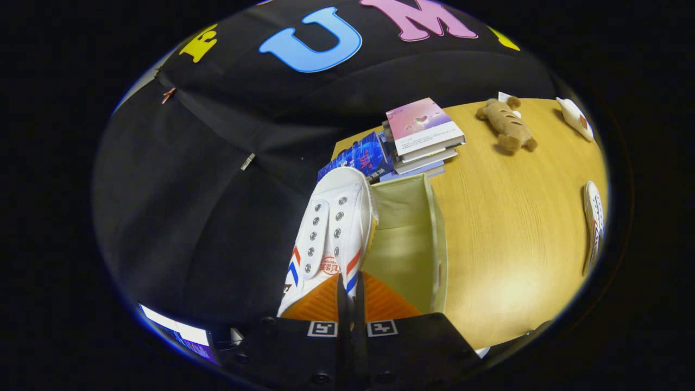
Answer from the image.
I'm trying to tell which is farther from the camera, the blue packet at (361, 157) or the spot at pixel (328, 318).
the blue packet at (361, 157)
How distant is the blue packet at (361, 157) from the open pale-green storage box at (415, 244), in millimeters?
~310 millimeters
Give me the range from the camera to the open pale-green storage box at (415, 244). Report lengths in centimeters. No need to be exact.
~34 centimeters
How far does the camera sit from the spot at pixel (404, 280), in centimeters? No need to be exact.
~31 centimeters
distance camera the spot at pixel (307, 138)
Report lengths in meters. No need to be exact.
~0.80 meters
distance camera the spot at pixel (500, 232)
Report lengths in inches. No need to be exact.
~10 inches
